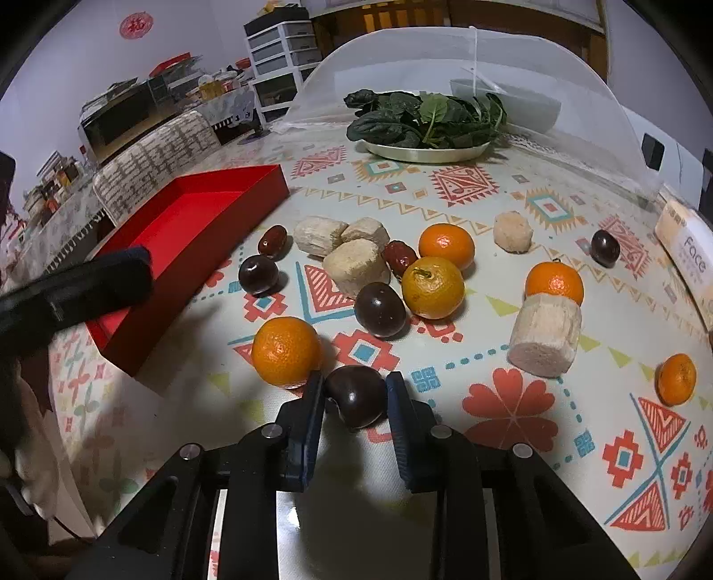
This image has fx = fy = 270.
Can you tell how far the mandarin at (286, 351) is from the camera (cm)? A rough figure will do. 12
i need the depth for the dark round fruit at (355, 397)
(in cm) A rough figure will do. 11
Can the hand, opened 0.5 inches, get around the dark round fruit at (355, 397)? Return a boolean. False
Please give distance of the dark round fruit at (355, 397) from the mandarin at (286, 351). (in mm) 37
